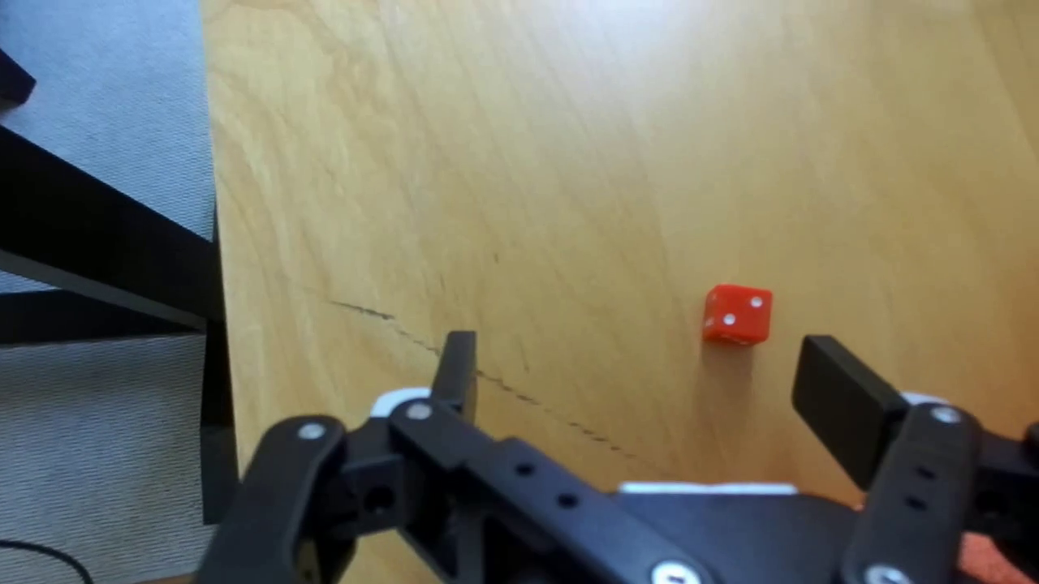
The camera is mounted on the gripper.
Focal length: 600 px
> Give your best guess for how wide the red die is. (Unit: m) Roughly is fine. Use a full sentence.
From the image, the width of the red die is estimated at 0.02 m.
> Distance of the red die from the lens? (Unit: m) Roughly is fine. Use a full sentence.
From the lens, the red die is about 0.17 m away.
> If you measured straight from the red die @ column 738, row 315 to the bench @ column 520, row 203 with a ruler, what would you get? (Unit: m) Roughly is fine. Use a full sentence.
Measured point to point, the red die and the bench are 0.08 m apart.
